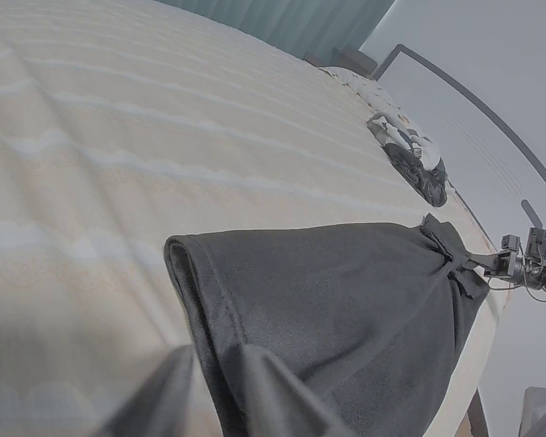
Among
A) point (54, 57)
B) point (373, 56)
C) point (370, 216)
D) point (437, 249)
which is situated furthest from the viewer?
point (373, 56)

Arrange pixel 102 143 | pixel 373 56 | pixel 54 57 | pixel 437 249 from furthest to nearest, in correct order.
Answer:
pixel 373 56 → pixel 437 249 → pixel 54 57 → pixel 102 143

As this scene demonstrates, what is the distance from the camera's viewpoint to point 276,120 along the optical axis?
1.168 feet

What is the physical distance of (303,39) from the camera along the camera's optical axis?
4.826 feet

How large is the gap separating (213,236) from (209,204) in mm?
38

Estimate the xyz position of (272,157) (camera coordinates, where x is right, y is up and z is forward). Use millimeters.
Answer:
(0, 69, 274)

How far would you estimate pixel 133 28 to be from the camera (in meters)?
0.345

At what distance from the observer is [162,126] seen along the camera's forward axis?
200mm

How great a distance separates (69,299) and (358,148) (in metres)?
0.560

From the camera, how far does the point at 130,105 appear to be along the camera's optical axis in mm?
192

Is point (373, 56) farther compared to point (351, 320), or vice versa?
point (373, 56)

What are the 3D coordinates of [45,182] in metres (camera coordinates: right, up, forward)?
(-0.132, 0.023, 0.103)

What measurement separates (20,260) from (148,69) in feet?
0.937

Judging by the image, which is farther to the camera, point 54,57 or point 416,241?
point 416,241

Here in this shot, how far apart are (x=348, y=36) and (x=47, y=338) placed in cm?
216.8

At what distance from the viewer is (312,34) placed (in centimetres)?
146.1

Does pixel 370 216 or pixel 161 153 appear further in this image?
pixel 370 216

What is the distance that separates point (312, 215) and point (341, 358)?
0.135 m

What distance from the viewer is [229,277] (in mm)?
130

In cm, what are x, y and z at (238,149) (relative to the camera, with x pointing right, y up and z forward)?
(-3.4, 7.1, 24.5)

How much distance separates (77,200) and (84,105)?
11.1cm

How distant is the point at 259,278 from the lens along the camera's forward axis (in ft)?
0.471

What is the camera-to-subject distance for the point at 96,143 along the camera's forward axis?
0.469 feet
